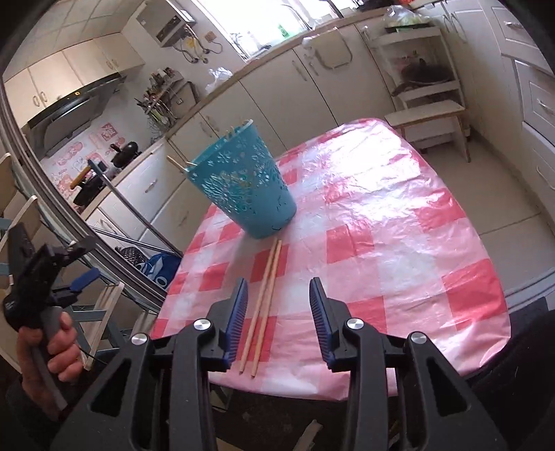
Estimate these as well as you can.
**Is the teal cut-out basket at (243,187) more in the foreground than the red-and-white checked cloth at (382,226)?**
no

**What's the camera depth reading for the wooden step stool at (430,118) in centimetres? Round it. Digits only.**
61

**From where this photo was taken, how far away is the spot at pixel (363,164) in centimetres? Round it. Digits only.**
33

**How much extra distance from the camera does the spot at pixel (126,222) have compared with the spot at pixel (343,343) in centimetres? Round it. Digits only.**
97

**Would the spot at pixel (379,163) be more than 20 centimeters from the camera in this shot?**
yes

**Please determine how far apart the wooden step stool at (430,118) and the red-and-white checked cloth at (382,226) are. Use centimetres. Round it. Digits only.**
77

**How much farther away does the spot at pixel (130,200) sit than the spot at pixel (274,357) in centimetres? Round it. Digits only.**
89

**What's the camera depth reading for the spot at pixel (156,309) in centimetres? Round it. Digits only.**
54

